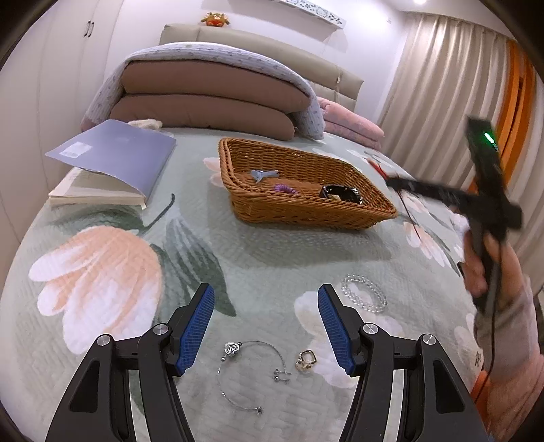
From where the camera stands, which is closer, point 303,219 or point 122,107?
point 303,219

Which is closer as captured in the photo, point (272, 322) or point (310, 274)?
point (272, 322)

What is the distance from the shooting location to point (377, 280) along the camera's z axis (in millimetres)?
265

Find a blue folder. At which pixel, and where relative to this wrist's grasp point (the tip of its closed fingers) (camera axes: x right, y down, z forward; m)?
(115, 153), offset (-0.242, -0.161, 0.121)

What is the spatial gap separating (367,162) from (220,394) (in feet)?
3.439

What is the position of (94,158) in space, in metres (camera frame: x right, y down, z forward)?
(-0.249, -0.107, 0.211)

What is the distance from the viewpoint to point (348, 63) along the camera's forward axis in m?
1.573

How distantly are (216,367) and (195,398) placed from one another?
0.105 ft

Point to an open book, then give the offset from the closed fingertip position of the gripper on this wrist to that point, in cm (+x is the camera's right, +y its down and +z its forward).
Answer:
[95,191], offset (-24.6, -9.3, 9.0)

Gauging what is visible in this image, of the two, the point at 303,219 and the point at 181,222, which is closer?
the point at 181,222

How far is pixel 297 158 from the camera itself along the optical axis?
0.396 m

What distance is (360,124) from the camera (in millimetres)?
1298

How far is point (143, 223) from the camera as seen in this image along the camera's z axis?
225 millimetres

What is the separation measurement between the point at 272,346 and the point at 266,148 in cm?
32.8

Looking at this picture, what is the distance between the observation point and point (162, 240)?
0.214 meters

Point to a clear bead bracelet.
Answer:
(364, 293)

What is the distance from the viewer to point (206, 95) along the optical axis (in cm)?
52.4

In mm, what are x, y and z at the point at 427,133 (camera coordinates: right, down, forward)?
(1550, -967, 1426)

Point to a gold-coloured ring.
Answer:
(306, 361)

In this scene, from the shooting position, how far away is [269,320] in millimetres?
182

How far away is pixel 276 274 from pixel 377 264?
17.5cm

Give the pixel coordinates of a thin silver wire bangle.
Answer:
(250, 370)
